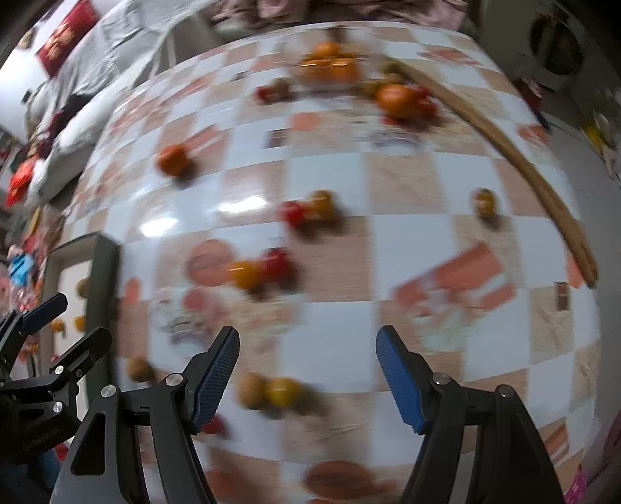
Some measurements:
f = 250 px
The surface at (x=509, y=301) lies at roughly 14 centimeters from the camera.
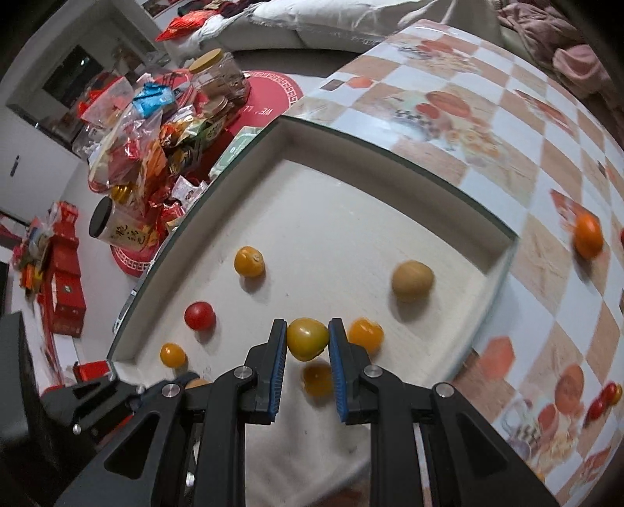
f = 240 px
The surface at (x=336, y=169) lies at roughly 19 centimeters from the camera.
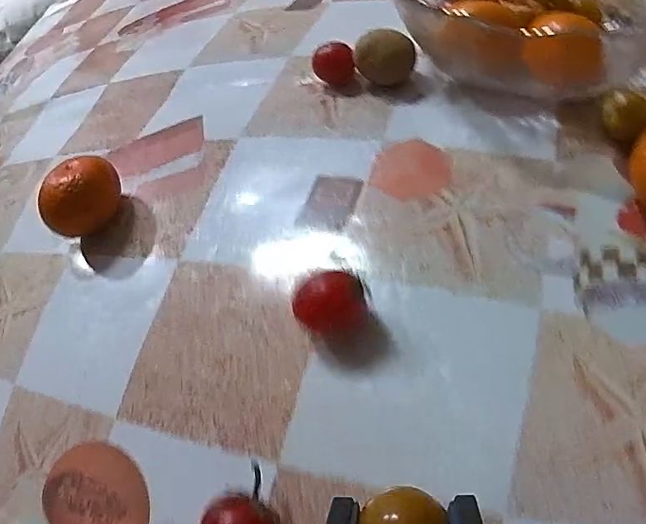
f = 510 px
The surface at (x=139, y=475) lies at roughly 15 centimeters from the camera.
